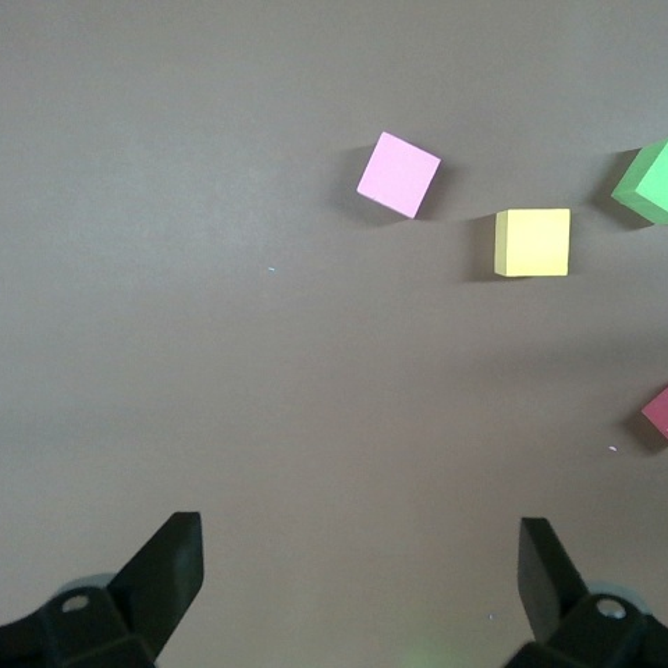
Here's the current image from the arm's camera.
**Question:** A tool is carried from the pink block at pixel <398, 174> straight over to the yellow block at pixel <532, 235>. Does it head right or left in the picture?
**Answer:** Right

**Question:** With col = int(2 * x / width), which index would the yellow block at pixel <532, 235> get, column 1 or column 0?
**Answer:** Column 1

